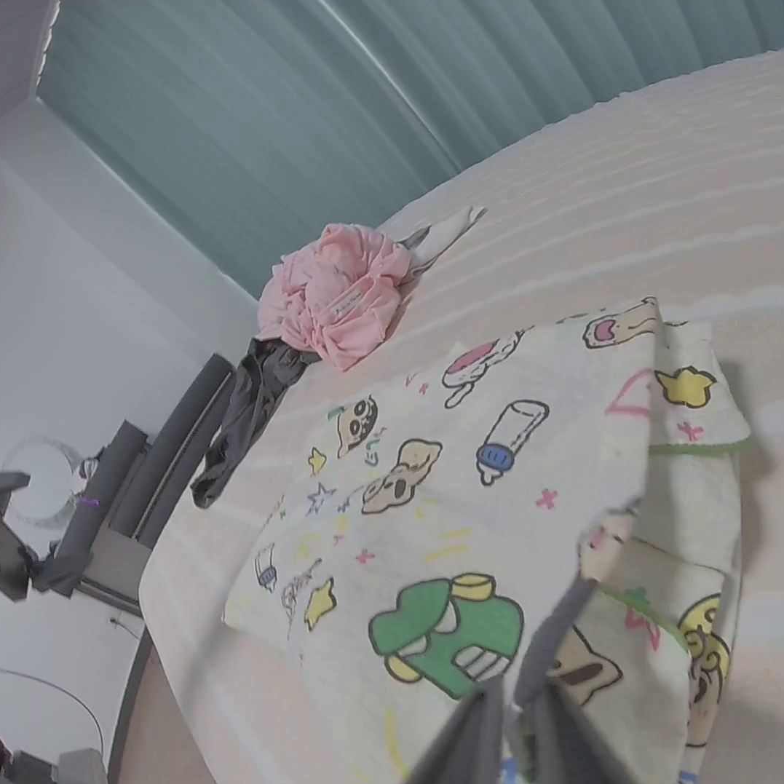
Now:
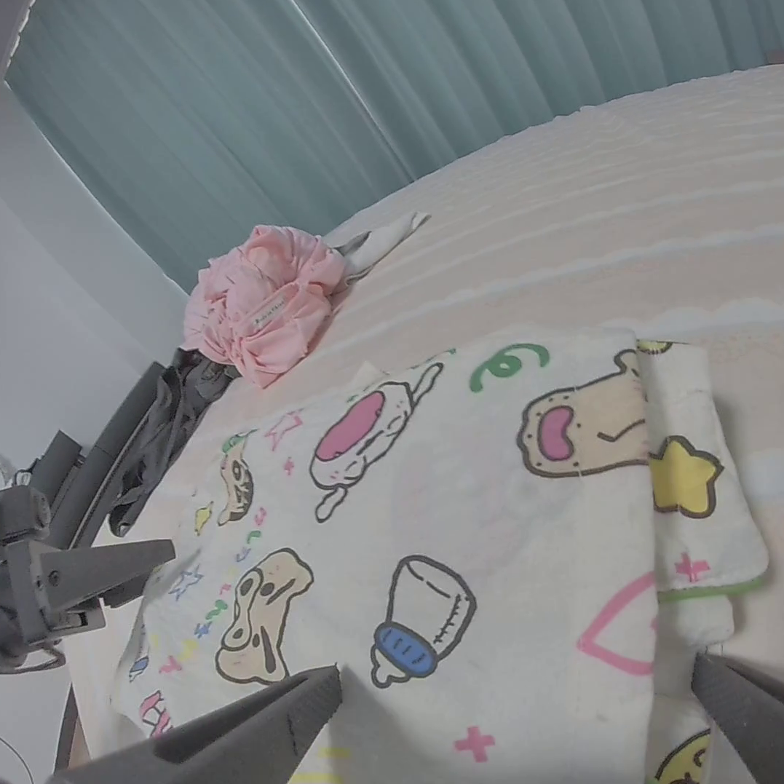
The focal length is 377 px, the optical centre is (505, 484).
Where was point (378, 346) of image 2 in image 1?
[457, 331]
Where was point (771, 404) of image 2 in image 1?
[782, 368]
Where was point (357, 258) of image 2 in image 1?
[420, 251]
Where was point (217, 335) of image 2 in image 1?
[298, 324]
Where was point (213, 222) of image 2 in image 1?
[265, 219]
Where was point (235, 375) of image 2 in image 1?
[313, 360]
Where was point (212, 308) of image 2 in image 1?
[290, 300]
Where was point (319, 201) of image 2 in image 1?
[363, 197]
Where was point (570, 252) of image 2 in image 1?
[622, 246]
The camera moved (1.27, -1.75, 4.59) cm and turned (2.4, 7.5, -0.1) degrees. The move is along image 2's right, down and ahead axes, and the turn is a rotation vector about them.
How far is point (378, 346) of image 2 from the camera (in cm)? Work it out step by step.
In image 1: (457, 331)
Lens distortion: too large to triangulate
Depth ~ 26.8 cm
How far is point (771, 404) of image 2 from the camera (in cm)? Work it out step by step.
In image 1: (782, 368)
Lens distortion: too large to triangulate
Depth ~ 10.9 cm
